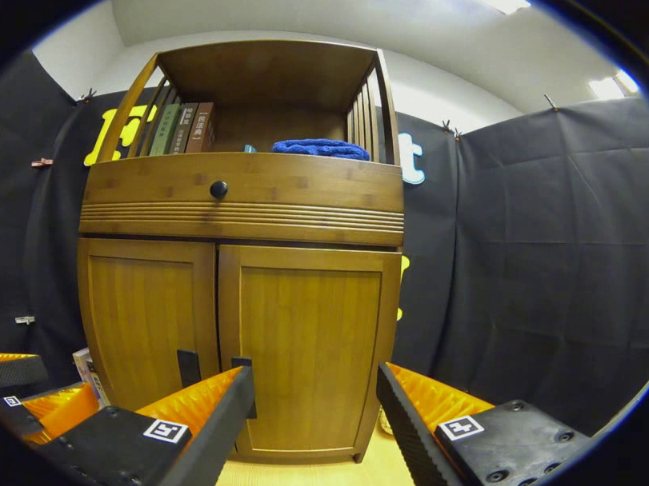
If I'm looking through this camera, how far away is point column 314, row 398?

34.6 centimeters

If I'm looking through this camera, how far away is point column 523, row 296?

74.7 centimeters

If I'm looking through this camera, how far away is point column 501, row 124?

89.5 centimeters

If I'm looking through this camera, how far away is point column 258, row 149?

75.3 centimeters

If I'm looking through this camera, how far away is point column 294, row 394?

34.2 centimeters

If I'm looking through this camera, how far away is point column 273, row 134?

76.3 centimeters

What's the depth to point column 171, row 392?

30.3 centimeters

